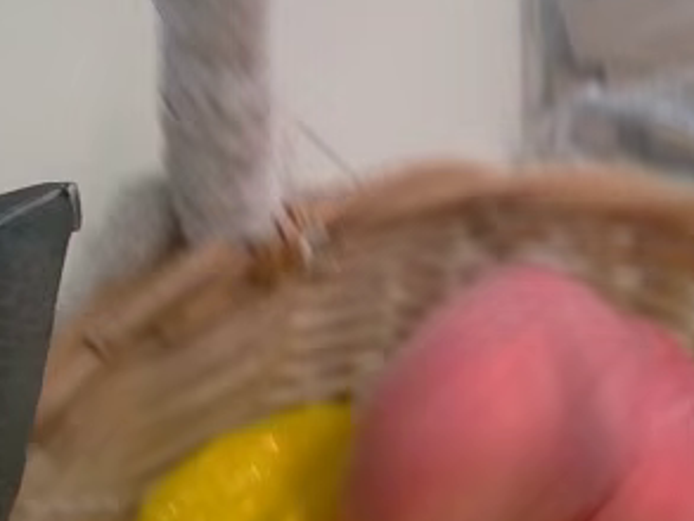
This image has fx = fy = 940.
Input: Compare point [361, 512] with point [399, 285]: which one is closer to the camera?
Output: point [361, 512]
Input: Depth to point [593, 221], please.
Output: approx. 21.2 cm
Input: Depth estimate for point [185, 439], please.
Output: approx. 18.4 cm
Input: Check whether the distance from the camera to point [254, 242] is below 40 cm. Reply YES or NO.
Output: YES
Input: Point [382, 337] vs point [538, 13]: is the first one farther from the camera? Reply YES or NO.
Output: NO
